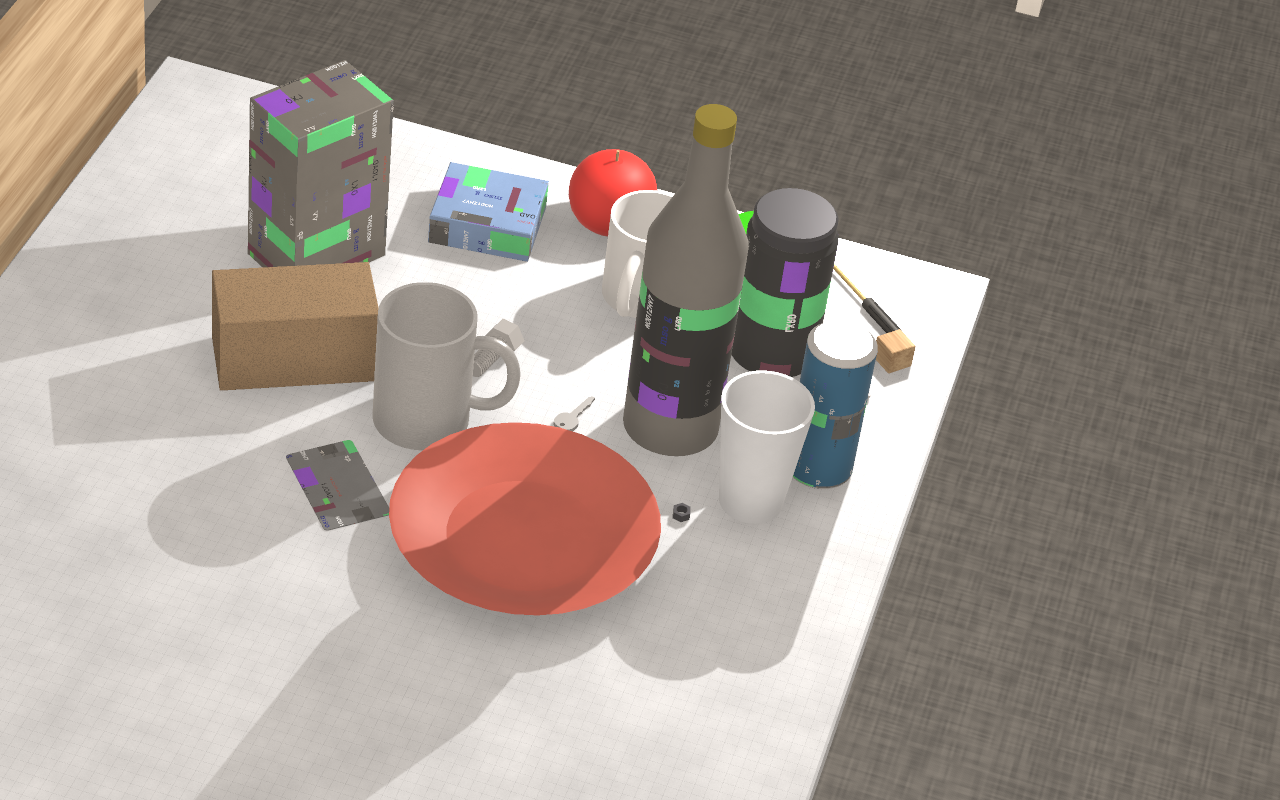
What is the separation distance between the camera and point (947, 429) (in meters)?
3.262

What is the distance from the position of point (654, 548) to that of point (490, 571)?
122 millimetres

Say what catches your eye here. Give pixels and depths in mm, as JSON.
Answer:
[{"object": "can", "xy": [835, 401], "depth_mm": 2205}, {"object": "box", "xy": [319, 170], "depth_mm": 2307}]

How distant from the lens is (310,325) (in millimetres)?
2258

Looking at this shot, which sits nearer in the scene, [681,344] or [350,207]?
[681,344]

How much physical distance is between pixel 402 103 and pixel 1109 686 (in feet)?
3.860

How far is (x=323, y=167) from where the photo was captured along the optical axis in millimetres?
2308

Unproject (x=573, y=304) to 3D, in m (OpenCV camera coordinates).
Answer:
(-0.054, -0.078, 2.405)

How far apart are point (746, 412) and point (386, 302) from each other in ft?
0.935

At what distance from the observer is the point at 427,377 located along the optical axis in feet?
7.247

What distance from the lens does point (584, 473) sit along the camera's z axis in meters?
2.241

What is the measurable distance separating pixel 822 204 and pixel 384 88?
4.655 feet

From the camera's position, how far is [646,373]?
2.240 meters

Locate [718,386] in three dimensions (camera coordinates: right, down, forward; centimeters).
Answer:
(6.0, -1.0, 225.3)

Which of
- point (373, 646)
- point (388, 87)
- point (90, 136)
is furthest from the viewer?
point (388, 87)

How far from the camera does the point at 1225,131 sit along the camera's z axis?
373.1 cm

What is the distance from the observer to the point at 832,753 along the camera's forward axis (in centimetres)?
289.5

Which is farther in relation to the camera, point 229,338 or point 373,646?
point 229,338
